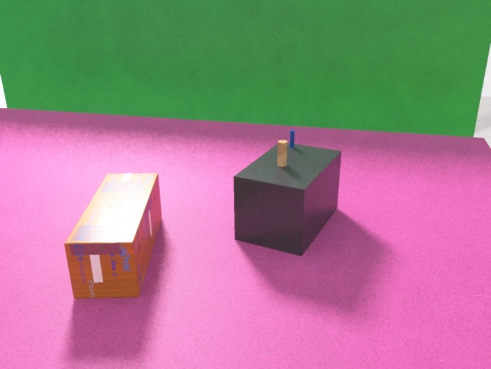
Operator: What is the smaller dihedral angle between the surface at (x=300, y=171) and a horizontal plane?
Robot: 0°.
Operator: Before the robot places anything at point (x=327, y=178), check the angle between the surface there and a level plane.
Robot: 90°.
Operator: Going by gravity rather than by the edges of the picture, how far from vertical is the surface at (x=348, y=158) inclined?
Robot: 90°.
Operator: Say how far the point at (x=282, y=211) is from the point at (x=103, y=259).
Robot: 18 cm.
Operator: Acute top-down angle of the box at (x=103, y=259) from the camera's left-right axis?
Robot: 89°.
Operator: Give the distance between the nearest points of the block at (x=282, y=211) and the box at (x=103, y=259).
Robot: 9 cm.
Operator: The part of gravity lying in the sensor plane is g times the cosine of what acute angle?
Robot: 24°.
